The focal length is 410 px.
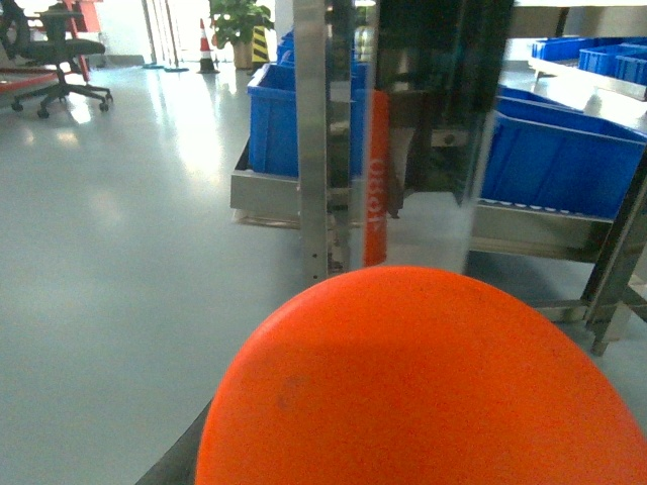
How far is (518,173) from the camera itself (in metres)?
0.85

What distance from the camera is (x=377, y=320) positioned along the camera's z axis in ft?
0.24

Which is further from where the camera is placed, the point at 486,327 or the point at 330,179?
the point at 330,179

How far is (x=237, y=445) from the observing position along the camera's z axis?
65 mm

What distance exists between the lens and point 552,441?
63mm

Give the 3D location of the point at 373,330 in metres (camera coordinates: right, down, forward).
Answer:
(0.008, 0.015, 0.073)

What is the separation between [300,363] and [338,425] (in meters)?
0.01

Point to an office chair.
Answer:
(61, 61)

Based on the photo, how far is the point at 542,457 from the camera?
0.06 metres

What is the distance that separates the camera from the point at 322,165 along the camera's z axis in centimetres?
68.3

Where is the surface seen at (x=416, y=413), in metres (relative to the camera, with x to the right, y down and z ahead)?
(0.013, 0.026, 0.064)

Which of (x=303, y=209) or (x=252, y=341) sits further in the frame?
(x=303, y=209)

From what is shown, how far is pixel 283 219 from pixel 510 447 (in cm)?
78.4

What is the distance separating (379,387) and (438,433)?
0.01m

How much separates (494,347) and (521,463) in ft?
0.06

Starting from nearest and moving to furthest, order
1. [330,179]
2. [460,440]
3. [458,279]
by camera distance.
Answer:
[460,440] < [458,279] < [330,179]

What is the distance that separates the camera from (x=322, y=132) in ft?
2.16

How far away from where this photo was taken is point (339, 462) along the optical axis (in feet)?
0.20
